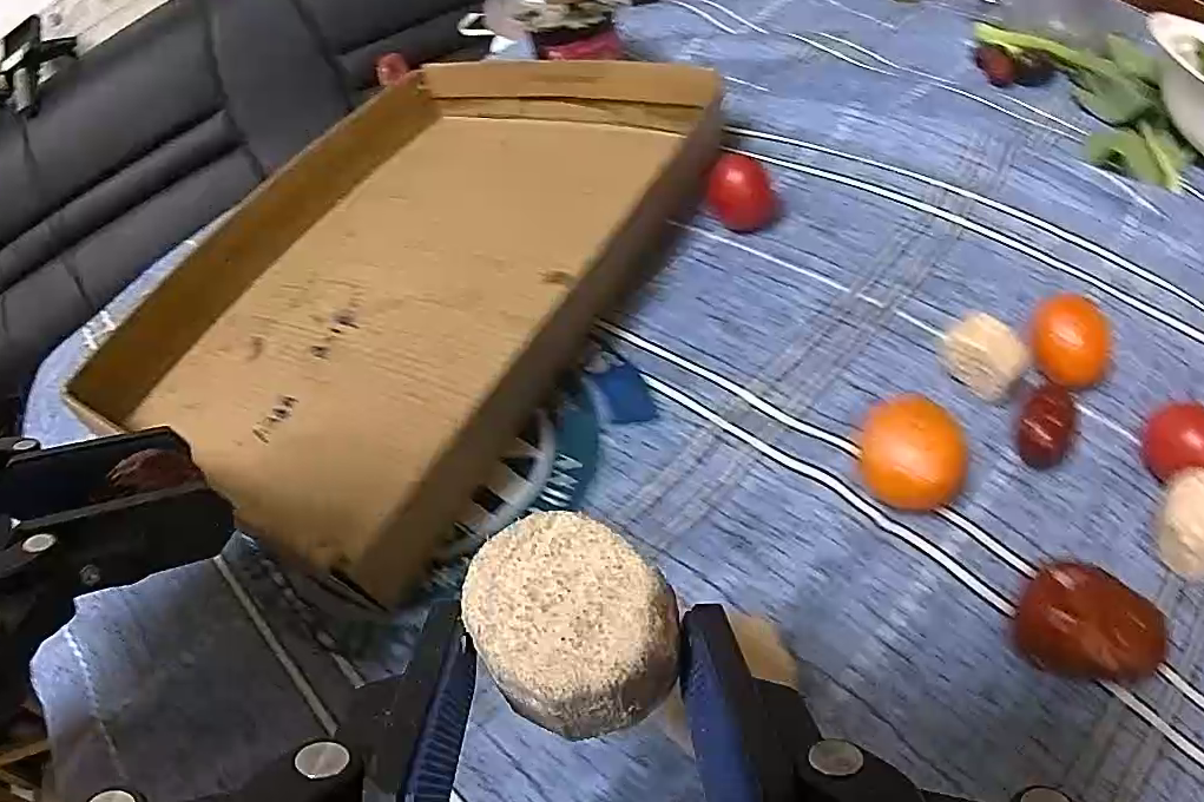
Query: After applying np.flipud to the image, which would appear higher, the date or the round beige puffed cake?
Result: the round beige puffed cake
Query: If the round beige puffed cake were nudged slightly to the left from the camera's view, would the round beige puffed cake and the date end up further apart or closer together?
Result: closer together
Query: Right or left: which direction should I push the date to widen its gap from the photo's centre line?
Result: left
